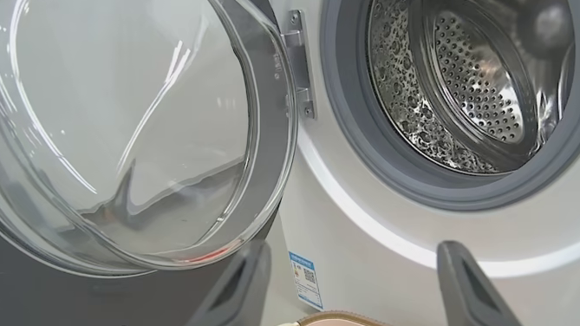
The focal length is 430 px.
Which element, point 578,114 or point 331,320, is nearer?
point 578,114

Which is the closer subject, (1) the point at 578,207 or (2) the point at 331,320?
(1) the point at 578,207

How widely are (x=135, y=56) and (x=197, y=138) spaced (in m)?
0.082

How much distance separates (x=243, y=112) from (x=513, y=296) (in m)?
0.355

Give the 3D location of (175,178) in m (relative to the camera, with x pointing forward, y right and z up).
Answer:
(0.402, -0.103, -0.015)

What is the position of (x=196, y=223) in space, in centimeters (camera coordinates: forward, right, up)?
(41.3, -8.9, -5.8)

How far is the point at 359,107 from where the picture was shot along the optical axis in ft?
1.727

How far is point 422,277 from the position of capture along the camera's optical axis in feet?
1.710

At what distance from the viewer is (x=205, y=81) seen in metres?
0.425

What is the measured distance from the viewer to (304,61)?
0.558 m

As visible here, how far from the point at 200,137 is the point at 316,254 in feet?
1.094

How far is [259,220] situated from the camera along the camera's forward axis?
0.456 metres

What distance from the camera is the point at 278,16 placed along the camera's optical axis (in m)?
0.550

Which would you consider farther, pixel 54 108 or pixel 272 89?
pixel 272 89

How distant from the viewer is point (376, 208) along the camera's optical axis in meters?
0.556

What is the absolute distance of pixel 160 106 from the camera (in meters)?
0.394

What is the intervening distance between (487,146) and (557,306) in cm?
18.7

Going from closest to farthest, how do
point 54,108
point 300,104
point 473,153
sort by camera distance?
point 54,108 < point 473,153 < point 300,104

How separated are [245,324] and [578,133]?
0.392 m

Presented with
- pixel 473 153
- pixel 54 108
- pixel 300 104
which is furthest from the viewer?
pixel 300 104

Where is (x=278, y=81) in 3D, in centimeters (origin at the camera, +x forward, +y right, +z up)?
(49.4, -1.1, 8.6)

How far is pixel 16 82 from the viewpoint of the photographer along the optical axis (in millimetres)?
327
